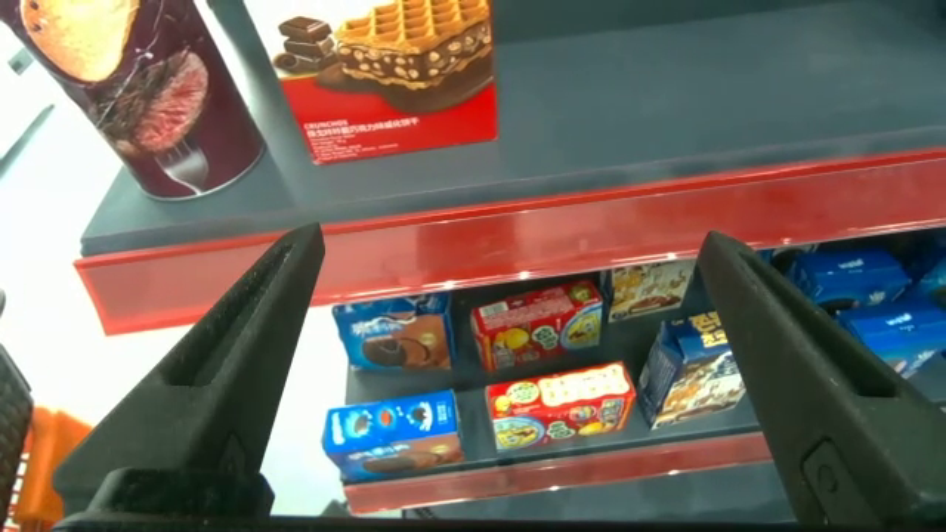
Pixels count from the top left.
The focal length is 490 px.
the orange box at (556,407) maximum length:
13.3 cm
